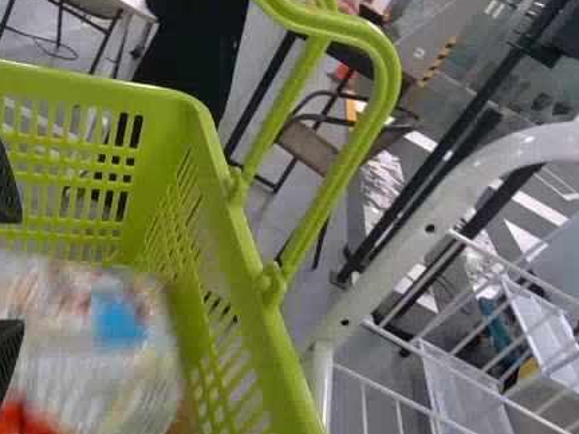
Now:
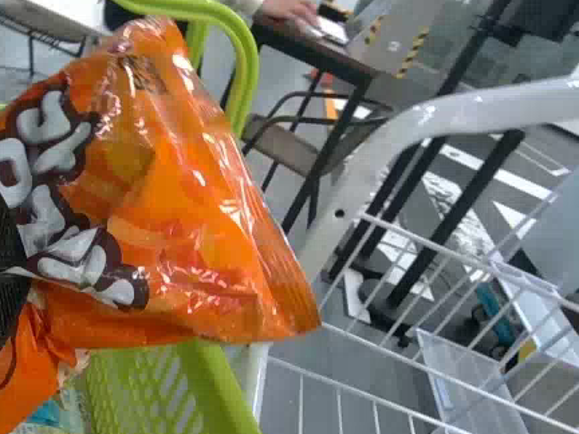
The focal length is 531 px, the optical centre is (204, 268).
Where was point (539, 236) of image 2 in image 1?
[549, 261]
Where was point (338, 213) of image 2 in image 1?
[428, 228]
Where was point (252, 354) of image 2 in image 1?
[318, 359]
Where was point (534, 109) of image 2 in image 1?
out of view
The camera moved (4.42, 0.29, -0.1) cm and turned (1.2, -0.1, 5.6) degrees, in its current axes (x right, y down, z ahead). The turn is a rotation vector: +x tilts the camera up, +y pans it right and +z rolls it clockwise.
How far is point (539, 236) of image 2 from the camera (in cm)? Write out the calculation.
Same point in image 1: (549, 261)
Lens distortion: small
Without the rotation = (549, 261) rotated by (-1.2, 0.1, -5.6) degrees = (548, 238)
Parallax in x = 548 - 539 = 9 px, too small to triangulate
Depth: about 233.0 cm
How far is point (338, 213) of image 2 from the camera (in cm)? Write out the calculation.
Same point in image 1: (428, 228)
Lens distortion: small
Without the rotation = (428, 228) rotated by (-1.2, 0.1, -5.6) degrees = (424, 217)
Parallax in x = 424 - 338 = 86 px
Pixels from centre = 424 - 204 = 220 px
Depth = (focal length * move right - pixels from centre * move ahead) / parallax = (531 * 4.42 - 220 * (-0.1)) / 86 = (2347.02 - (-22)) / 86 = 2369.02 / 86 = 27.5 cm
